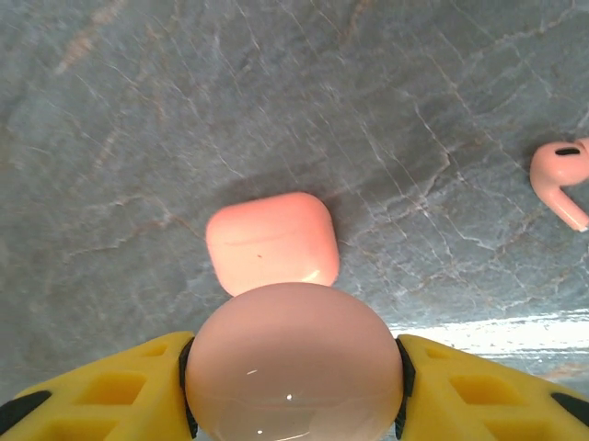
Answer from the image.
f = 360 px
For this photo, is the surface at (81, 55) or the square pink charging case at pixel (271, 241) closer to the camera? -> In the comparison between the surface at (81, 55) and the square pink charging case at pixel (271, 241), the closer to the camera is the square pink charging case at pixel (271, 241).
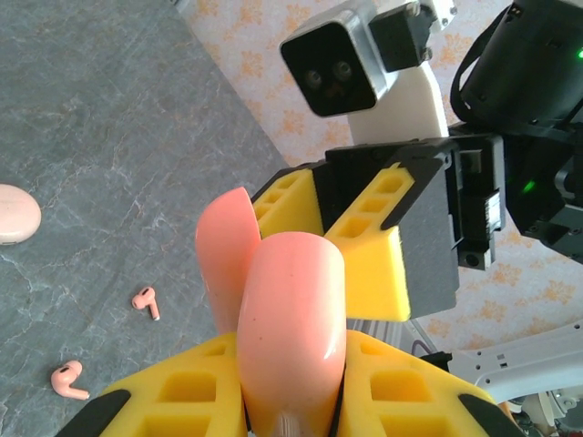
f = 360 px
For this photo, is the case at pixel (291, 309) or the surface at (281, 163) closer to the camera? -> In the comparison between the case at pixel (291, 309) and the surface at (281, 163), the closer to the camera is the case at pixel (291, 309).
